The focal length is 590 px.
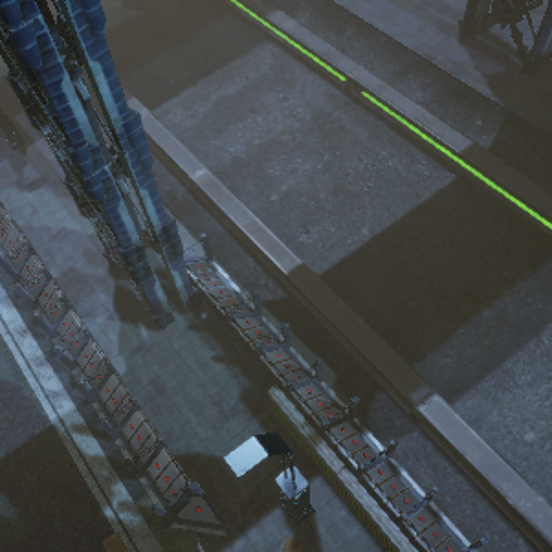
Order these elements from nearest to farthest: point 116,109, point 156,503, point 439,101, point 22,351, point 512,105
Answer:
point 116,109 → point 156,503 → point 22,351 → point 512,105 → point 439,101

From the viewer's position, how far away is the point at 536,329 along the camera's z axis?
53.2 feet

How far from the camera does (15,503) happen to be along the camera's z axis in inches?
521

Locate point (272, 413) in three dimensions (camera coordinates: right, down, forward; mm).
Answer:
(-142, 3378, 14170)

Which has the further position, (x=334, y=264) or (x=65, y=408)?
(x=334, y=264)

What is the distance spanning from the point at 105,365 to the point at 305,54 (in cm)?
1450

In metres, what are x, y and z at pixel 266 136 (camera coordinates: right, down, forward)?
(-0.43, -4.76, 20.74)

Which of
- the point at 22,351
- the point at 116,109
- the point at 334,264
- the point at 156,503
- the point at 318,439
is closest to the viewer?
the point at 116,109

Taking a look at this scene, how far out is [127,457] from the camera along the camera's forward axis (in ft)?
44.9

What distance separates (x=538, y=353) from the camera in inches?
624

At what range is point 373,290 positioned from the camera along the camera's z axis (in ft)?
56.3

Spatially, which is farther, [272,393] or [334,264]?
[334,264]

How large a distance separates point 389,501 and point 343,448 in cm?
139

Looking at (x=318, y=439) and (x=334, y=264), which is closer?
(x=318, y=439)

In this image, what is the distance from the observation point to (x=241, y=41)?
77.5 feet

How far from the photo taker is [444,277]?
17.2m

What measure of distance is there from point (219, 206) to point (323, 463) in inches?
342

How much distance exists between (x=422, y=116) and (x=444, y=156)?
1503 millimetres

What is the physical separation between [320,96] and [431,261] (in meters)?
7.77

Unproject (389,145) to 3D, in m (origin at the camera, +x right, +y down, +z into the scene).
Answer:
(3.60, -4.20, 20.10)

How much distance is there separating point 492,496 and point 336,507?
3.69m

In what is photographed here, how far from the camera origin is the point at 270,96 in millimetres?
21808

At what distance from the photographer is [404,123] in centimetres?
2028
